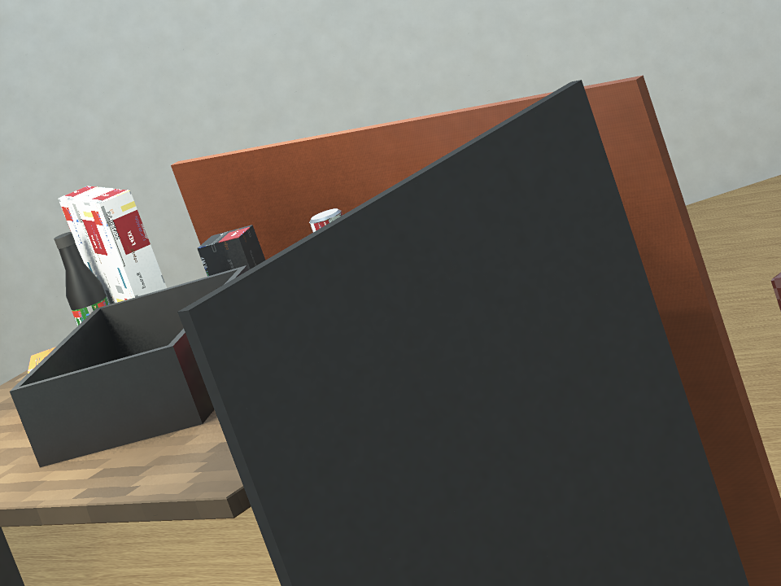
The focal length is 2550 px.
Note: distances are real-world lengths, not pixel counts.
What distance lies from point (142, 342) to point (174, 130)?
334.4 cm

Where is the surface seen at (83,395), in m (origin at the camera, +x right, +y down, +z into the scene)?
(-0.434, 0.145, 3.595)

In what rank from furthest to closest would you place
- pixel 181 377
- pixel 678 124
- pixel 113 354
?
pixel 678 124
pixel 113 354
pixel 181 377

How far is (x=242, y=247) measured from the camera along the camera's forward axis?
4.090 m

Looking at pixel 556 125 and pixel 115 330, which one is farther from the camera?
pixel 115 330

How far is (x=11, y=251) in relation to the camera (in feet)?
24.156

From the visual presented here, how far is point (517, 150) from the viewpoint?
3540mm

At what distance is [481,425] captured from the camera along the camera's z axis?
11.276ft

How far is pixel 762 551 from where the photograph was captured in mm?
4061

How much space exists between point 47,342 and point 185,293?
357.9 cm

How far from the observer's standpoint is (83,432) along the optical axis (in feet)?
11.852

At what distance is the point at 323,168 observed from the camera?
14.249ft

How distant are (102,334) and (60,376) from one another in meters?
0.343

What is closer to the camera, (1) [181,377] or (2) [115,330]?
(1) [181,377]

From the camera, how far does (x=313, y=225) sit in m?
3.982

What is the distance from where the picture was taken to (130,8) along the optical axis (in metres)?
7.167

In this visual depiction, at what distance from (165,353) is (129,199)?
470mm

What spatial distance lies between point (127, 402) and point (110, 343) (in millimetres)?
387

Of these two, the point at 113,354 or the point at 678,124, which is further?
the point at 678,124

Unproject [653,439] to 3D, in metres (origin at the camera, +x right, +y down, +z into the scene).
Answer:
(0.383, 0.214, 3.703)

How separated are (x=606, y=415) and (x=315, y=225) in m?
0.618

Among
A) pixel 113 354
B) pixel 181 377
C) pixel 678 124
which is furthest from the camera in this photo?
pixel 678 124

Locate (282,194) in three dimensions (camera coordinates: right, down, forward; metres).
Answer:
(-0.188, -0.171, 4.432)
